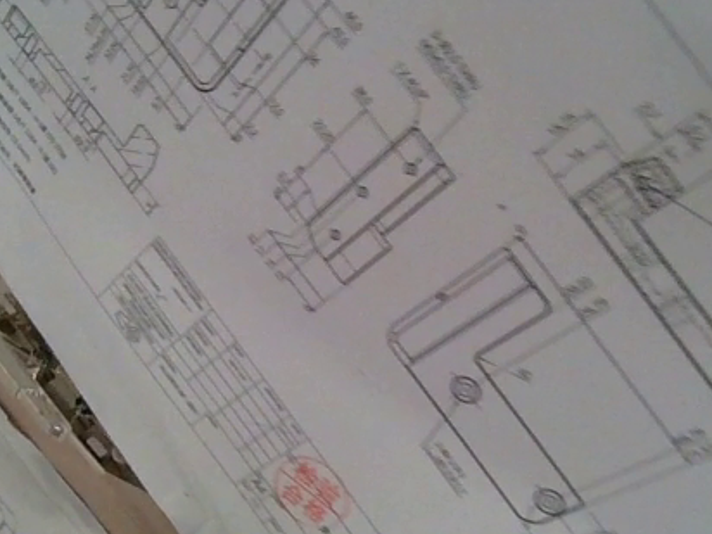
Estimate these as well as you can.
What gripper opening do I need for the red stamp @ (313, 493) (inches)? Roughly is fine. 1in
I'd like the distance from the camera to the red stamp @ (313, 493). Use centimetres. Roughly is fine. 21cm
